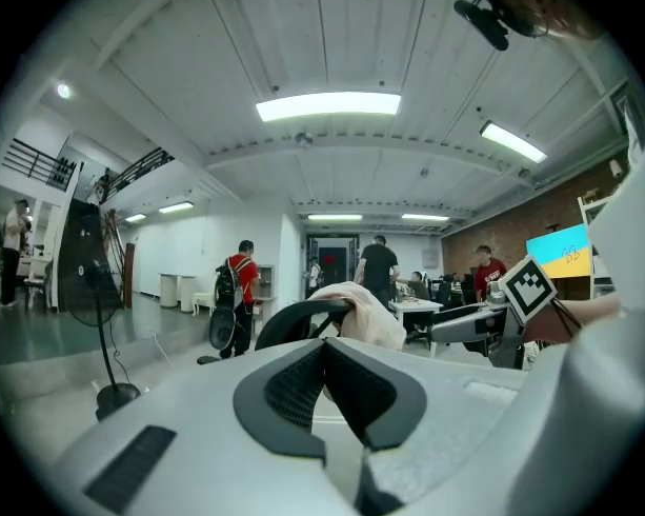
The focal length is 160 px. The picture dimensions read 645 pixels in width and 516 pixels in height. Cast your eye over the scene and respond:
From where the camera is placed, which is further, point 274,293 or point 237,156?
point 274,293

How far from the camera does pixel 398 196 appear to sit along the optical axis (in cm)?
331.0

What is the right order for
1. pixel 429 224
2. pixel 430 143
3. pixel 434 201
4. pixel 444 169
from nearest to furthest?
pixel 430 143 → pixel 444 169 → pixel 434 201 → pixel 429 224

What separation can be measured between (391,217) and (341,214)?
5.489 feet

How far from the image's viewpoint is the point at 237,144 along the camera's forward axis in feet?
6.192

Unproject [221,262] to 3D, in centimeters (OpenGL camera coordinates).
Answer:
(-221.0, -10.6, -315.9)

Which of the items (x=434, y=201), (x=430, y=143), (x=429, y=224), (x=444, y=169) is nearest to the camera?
(x=430, y=143)

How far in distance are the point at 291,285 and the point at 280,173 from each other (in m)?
2.544

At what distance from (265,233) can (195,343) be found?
2.392 metres

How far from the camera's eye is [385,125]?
155.5 centimetres

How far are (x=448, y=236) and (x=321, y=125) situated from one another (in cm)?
531.4

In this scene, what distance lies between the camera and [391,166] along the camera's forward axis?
234.0cm

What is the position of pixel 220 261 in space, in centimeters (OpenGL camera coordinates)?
(-224.2, -8.4, -316.5)

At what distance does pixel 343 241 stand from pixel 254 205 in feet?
10.193

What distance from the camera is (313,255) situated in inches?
204.99

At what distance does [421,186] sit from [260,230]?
3477 mm

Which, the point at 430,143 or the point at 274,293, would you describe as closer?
the point at 430,143

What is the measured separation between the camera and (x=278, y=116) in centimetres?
112.5

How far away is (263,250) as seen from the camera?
309.6 centimetres

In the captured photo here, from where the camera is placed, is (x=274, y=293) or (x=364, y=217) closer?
(x=274, y=293)

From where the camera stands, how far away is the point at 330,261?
5198 millimetres

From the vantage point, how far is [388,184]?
9.493 feet

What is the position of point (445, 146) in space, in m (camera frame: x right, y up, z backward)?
(1.759, 1.599, -1.643)
